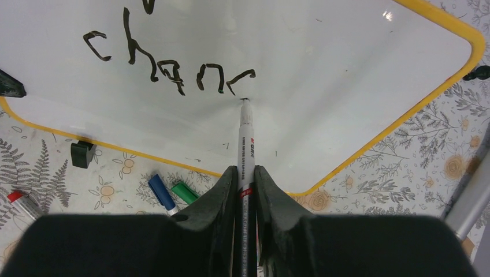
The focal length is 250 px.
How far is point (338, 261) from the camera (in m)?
0.03
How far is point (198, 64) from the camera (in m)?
0.16
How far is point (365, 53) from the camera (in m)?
0.15
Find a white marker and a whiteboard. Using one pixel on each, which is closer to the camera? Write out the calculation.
White marker: pixel (245, 231), depth ≈ 10.7 cm
Whiteboard: pixel (346, 59), depth ≈ 15.4 cm
Comparison: 10.7 < 15.4
Closer: white marker
